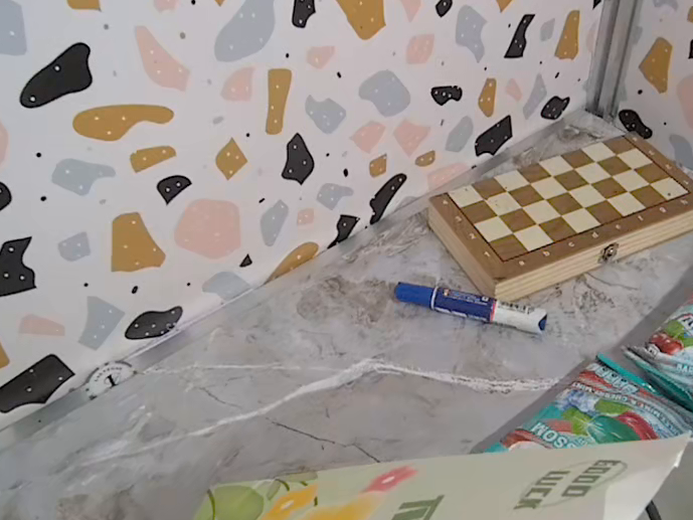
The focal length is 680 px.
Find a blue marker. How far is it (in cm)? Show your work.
Position in the image: (430, 297)
Edges: (394, 289), (545, 323)
Span in pixels = √((545 - 394)² + (323 - 289)²) = 155 px
Physical span ≈ 12.9 cm
Depth = focal length · physical span / span in pixels = 680 · 12.9 / 155 = 56.6 cm
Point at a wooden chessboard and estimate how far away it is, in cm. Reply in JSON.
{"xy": [578, 208], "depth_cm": 61.8}
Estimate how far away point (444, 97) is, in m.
0.65
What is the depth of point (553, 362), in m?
0.55
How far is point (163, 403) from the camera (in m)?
0.51
